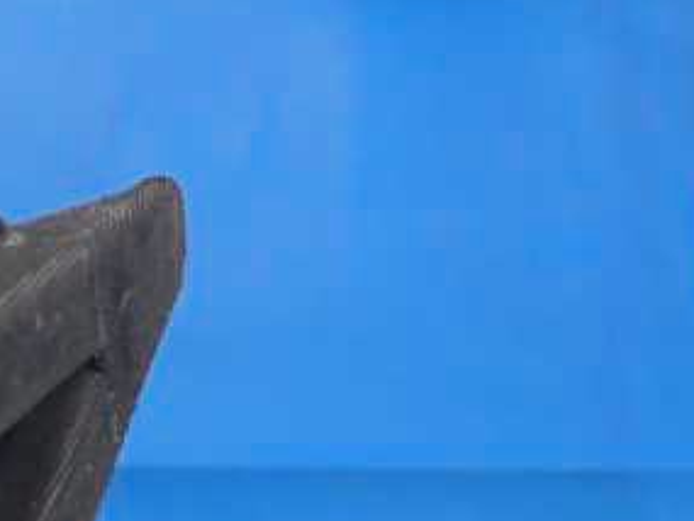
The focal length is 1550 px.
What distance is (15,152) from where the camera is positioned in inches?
20.96

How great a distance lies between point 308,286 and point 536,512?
107 mm

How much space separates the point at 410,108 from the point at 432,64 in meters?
0.03

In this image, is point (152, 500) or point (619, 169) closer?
point (152, 500)

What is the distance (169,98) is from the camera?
55.1cm

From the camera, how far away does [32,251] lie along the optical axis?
13.6 cm

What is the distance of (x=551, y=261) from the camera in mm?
496

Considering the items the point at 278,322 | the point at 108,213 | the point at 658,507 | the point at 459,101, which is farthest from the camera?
the point at 459,101

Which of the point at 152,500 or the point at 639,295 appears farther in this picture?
the point at 639,295

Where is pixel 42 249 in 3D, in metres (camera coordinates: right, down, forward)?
(-0.026, -0.001, 0.136)

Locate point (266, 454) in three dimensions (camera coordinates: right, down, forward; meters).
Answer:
(-0.023, 0.055, 0.447)

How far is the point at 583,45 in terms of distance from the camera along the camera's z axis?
570 mm

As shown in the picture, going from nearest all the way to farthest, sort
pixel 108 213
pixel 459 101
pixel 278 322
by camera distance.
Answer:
pixel 108 213 < pixel 278 322 < pixel 459 101

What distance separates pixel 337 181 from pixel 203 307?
0.07 meters

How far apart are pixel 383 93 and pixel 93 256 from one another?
41.8 centimetres

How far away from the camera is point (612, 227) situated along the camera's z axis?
507 mm

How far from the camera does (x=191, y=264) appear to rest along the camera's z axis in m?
0.50

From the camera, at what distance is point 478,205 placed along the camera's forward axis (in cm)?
51.4

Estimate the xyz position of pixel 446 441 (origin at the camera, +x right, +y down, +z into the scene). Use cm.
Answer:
(2.9, 5.2, 44.9)

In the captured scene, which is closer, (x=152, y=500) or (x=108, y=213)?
(x=108, y=213)

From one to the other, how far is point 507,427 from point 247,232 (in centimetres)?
11.1

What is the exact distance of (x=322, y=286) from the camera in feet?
1.61
